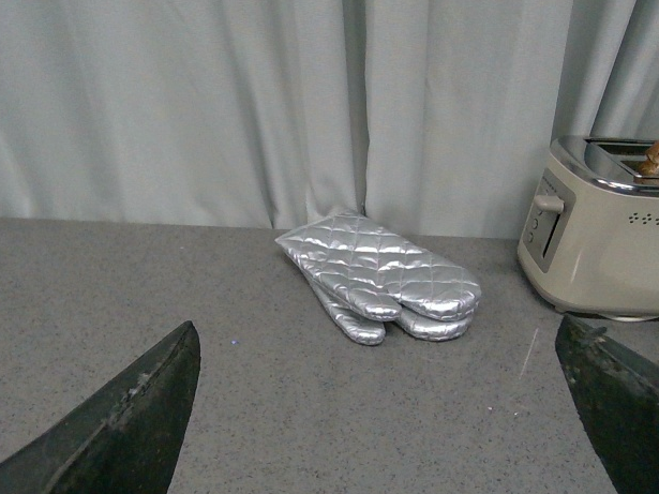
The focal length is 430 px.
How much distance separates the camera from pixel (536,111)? 22.9 inches
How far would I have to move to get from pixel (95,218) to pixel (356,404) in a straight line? 22.0 inches
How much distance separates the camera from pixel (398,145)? 24.0 inches
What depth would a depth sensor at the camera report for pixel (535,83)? 22.1 inches
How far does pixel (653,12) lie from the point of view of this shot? 20.3 inches
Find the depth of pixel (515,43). 21.3 inches
